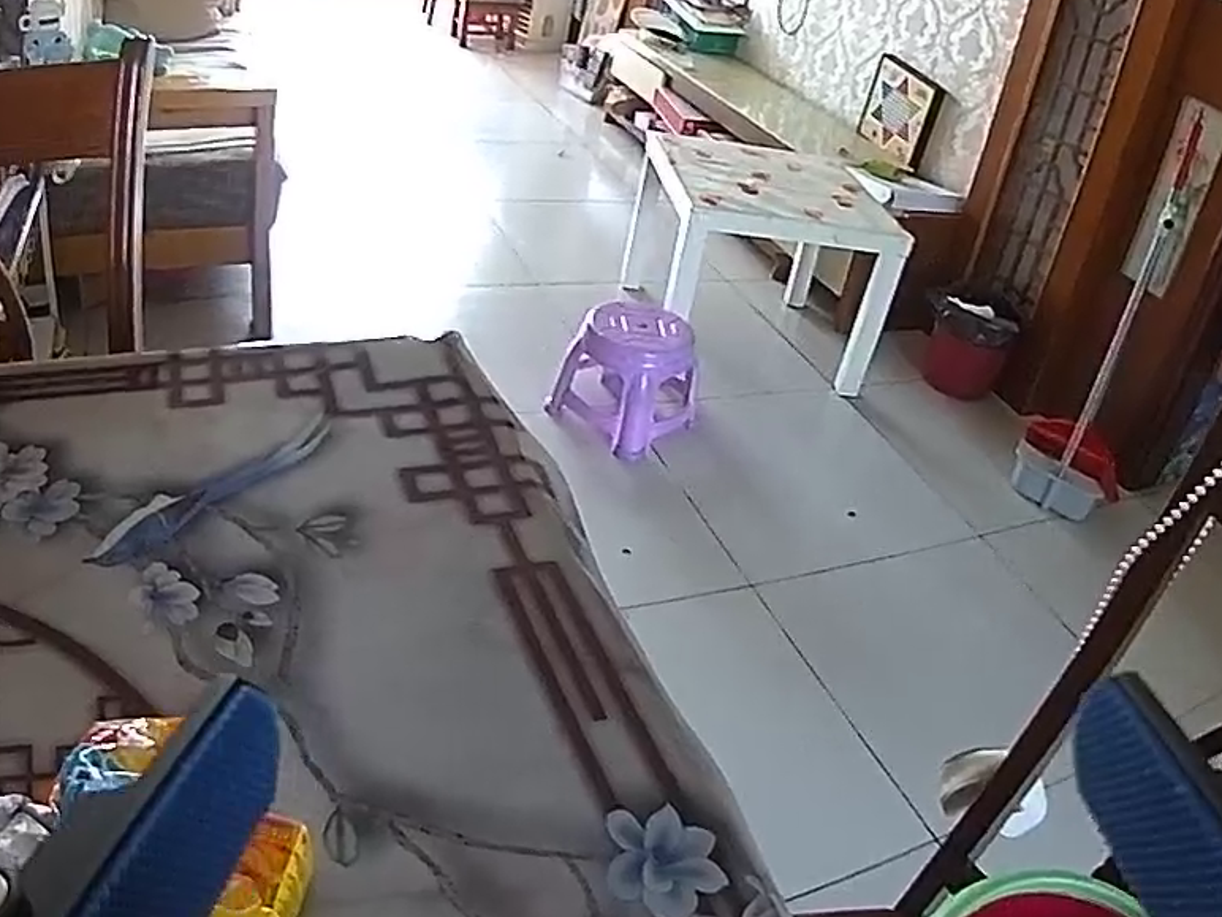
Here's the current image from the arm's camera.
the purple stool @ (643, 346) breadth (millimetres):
297
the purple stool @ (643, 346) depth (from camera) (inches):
76.6
